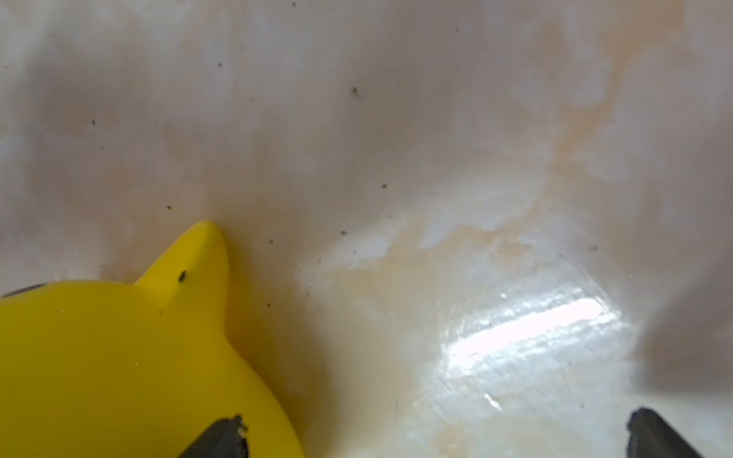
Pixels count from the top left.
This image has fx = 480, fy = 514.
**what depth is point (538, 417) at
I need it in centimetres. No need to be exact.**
12cm

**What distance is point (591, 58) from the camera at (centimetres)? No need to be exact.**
8cm

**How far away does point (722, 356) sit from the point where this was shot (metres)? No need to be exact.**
0.09m

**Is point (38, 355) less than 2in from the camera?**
No

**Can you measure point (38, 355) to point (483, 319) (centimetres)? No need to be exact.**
9cm

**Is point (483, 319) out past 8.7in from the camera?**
No

